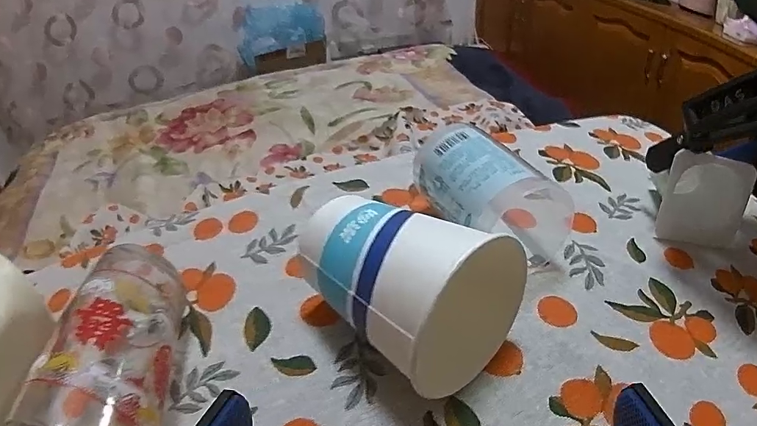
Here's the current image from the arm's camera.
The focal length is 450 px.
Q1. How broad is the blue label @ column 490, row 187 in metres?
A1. 0.047 meters

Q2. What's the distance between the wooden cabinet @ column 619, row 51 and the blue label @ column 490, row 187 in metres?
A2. 1.481 meters

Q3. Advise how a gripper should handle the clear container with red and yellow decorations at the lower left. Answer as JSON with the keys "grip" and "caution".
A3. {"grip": "close gently around its sides", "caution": "it may be breakable and slippery, so avoid squeezing hard or knocking it"}

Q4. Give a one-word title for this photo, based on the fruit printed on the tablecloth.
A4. Oranges

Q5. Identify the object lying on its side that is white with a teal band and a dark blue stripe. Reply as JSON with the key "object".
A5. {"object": "paper cup"}

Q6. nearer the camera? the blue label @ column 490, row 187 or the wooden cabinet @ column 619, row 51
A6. the blue label

